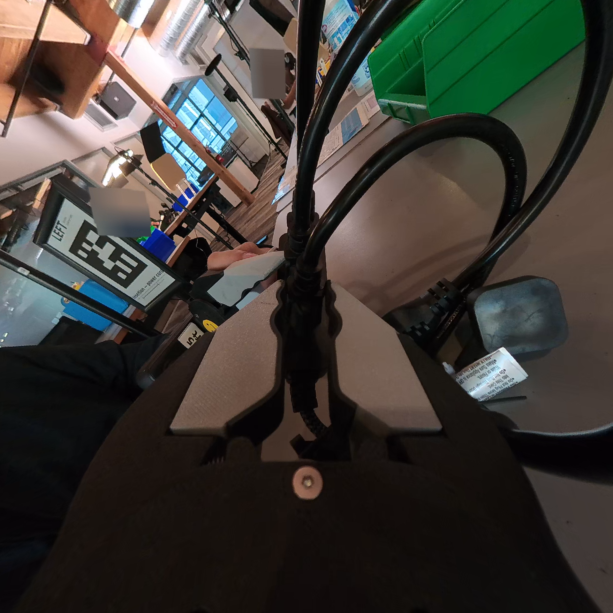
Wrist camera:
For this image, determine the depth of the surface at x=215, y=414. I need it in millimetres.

~66 millimeters.

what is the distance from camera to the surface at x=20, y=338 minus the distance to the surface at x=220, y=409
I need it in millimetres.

~2963 millimeters.

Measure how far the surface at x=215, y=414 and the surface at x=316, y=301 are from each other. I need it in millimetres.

~79 millimeters.

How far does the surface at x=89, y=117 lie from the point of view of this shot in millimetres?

~4470 millimeters.

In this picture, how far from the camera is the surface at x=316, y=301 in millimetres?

~133 millimeters.

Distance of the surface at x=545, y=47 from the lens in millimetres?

~243 millimeters.

